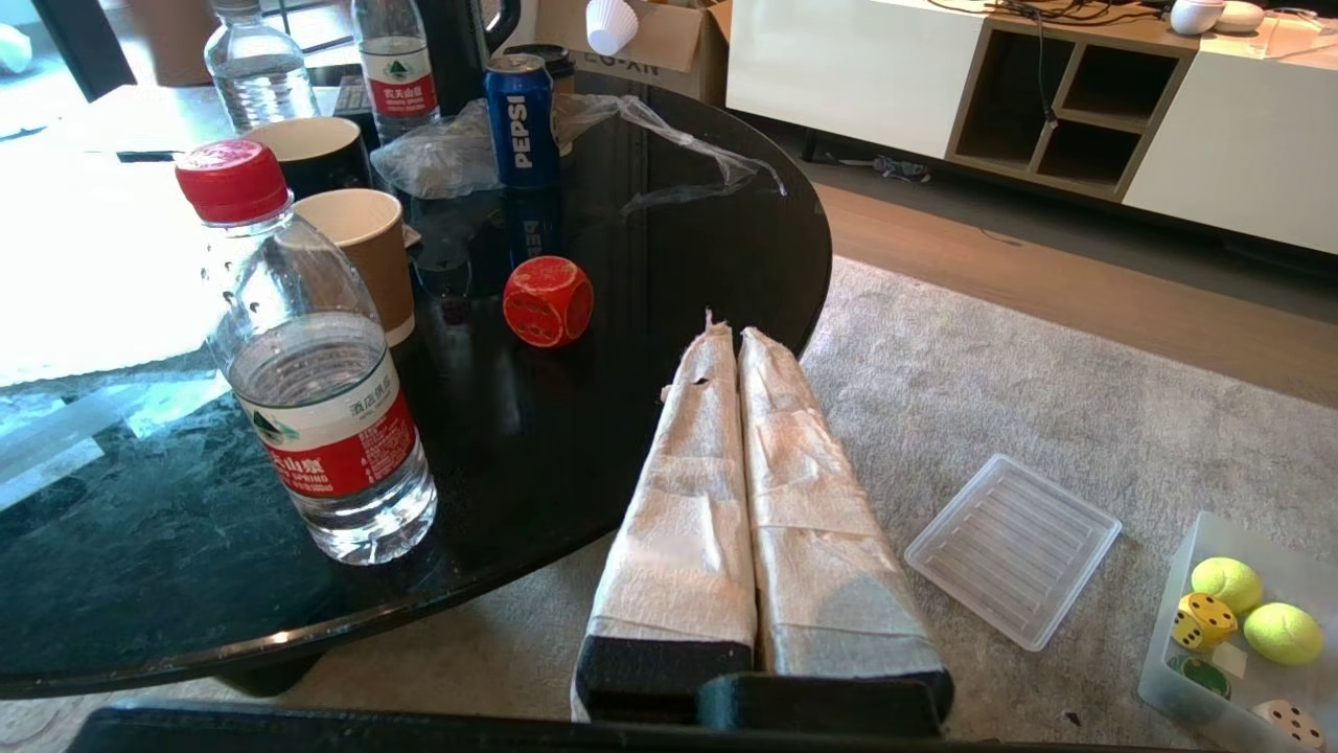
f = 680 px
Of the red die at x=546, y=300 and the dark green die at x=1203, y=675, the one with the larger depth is the dark green die.
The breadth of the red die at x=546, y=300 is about 0.065 metres.
